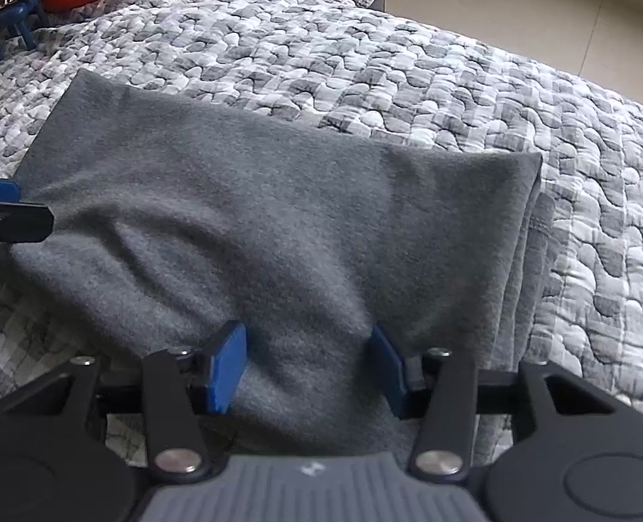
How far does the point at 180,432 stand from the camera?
0.211ft

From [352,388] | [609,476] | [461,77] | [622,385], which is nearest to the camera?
[609,476]

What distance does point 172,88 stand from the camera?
28.8 cm

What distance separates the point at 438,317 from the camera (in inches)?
5.87

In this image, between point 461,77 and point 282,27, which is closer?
point 461,77

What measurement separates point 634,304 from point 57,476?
0.232m

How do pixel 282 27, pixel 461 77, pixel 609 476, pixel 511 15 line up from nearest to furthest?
1. pixel 609 476
2. pixel 461 77
3. pixel 282 27
4. pixel 511 15

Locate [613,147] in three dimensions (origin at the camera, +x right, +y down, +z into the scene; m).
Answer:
(0.194, -0.071, 0.240)

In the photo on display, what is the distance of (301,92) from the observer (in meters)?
0.279

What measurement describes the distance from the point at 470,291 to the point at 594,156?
165 mm

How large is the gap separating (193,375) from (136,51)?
0.322 meters

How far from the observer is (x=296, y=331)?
0.509 ft

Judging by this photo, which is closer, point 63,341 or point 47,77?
point 63,341

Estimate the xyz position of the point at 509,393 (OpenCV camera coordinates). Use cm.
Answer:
(3.9, 2.8, 8.4)

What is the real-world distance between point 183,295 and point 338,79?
194 millimetres

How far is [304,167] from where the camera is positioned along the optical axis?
19.7 centimetres

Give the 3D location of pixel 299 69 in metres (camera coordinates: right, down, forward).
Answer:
(-0.015, -0.136, 0.296)

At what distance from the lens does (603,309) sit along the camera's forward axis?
18.0 cm

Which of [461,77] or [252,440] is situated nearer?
[252,440]

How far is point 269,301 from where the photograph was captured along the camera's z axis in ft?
0.538

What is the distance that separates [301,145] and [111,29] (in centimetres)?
27.8

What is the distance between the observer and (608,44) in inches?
44.43

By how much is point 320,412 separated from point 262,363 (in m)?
0.026
